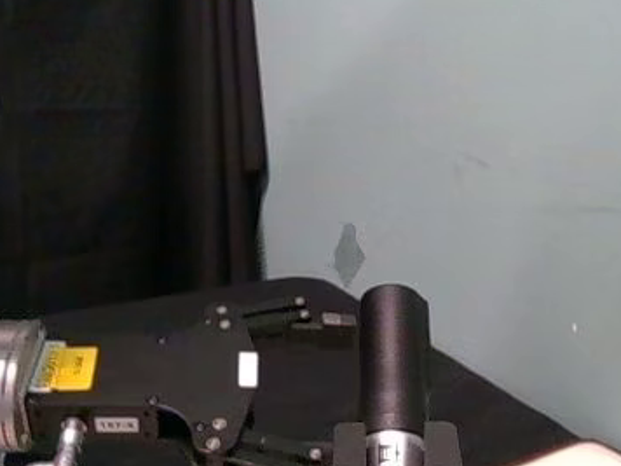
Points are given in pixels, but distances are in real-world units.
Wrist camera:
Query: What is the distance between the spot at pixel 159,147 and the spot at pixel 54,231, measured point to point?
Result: 6.8 inches
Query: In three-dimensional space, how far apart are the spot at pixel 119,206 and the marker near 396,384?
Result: 32.8 inches
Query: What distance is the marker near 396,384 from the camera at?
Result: 6.4 inches
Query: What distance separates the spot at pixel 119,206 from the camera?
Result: 37.2 inches
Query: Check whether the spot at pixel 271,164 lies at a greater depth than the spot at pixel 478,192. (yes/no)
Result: Yes
